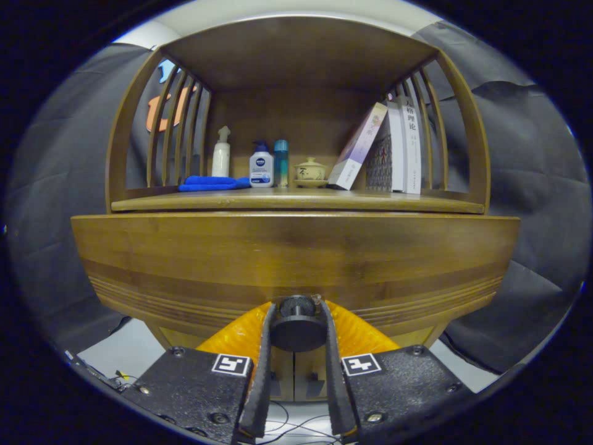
Query: Is the spot at pixel (419, 172) or is the spot at pixel (259, 129) the farther one from the camera?
Result: the spot at pixel (259, 129)
Query: In this photo, does the spot at pixel (320, 120) lie less than 29 inches from the point the shot was taken from?
Result: yes
Query: what depth is the spot at pixel (385, 131) at
Result: 14.2 inches
Query: State how much farther from the camera the spot at pixel (359, 85) is than the spot at pixel (320, 267).
Result: 10.9 inches
